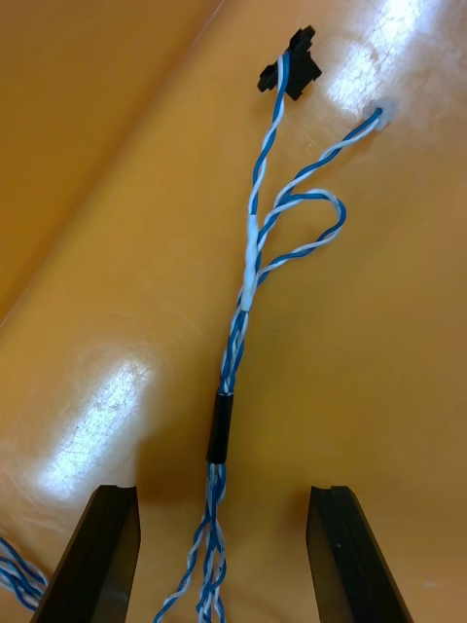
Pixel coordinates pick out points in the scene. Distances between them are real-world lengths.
straight-line distance point 332,241 to point 53,275	7.7 centimeters
camera range to point 53,275	10.8 centimeters
point 225,560 depth	11.1 centimeters
